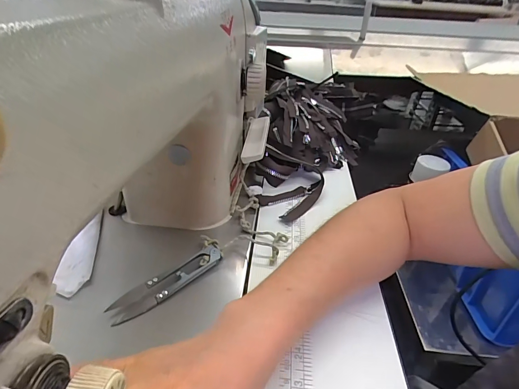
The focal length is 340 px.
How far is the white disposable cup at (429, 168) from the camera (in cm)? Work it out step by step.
Edges: (408, 174), (450, 164)
Real span ≈ 8.4 cm
Span in the image = √((450 − 408)² + (174 − 164)²) = 43 px
Depth = focal length × real span ÷ span in the image = 340 × 8.4 ÷ 43 = 66.4 cm
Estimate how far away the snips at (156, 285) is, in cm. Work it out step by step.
Edges: (110, 317), (221, 253)
Real span ≈ 11.1 cm
Span in the image = √((221 − 110)² + (317 − 253)²) = 128 px
Depth = focal length × real span ÷ span in the image = 340 × 11.1 ÷ 128 = 29.5 cm
